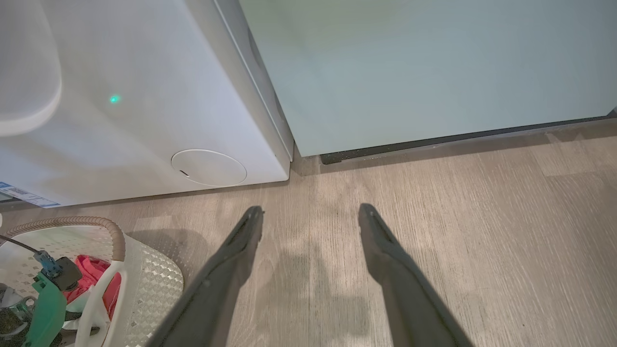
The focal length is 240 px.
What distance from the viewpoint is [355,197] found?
38.9cm

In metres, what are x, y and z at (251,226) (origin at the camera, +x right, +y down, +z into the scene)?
(-0.021, 0.020, 0.089)

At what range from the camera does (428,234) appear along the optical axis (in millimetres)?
336

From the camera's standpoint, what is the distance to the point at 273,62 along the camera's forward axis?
8.18 inches

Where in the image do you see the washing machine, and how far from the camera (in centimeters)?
[145, 96], 23.3 centimeters

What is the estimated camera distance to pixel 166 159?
0.337 meters

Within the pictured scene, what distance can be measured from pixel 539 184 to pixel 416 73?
0.961 feet

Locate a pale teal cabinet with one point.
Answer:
(434, 72)

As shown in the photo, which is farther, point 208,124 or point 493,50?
point 208,124

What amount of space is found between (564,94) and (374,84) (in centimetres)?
22.2

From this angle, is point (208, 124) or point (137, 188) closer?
point (208, 124)

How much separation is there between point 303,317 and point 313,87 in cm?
29.1

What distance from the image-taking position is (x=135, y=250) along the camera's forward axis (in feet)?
0.961

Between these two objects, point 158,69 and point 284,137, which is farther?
point 284,137

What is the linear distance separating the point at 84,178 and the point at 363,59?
477 mm

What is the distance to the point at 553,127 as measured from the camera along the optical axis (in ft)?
1.110

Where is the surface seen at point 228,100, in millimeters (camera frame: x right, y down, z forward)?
(-82, -76, 240)

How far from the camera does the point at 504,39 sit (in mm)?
194

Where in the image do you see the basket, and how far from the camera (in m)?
(149, 285), 0.299 m

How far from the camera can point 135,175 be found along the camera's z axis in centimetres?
37.5
